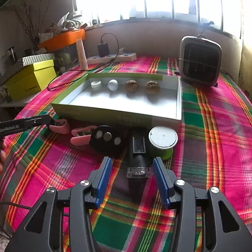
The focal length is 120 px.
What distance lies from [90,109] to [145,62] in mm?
376

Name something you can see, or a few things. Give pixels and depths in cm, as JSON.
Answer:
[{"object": "green spool", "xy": [162, 142], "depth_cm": 12.5}, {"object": "black three-button remote", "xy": [108, 139], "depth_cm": 14.8}]

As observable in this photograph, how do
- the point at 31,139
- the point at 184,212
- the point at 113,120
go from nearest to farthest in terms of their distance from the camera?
the point at 184,212
the point at 113,120
the point at 31,139

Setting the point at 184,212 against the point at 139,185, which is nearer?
the point at 184,212

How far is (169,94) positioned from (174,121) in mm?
123

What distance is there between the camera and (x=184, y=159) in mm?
138

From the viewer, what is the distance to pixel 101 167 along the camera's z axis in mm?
97

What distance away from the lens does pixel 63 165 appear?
0.151m

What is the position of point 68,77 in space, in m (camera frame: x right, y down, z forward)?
(-0.236, -0.200, 0.422)

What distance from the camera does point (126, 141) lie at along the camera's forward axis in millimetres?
168

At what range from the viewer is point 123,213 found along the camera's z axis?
0.334ft

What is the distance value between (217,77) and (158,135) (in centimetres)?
26.6

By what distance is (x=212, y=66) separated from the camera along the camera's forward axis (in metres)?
0.214

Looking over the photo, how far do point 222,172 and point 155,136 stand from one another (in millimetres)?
110

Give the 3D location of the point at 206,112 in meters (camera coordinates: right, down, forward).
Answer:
(0.157, -0.027, 0.193)

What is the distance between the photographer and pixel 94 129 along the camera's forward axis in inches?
6.84

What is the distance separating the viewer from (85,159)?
0.156 meters

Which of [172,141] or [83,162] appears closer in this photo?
[172,141]
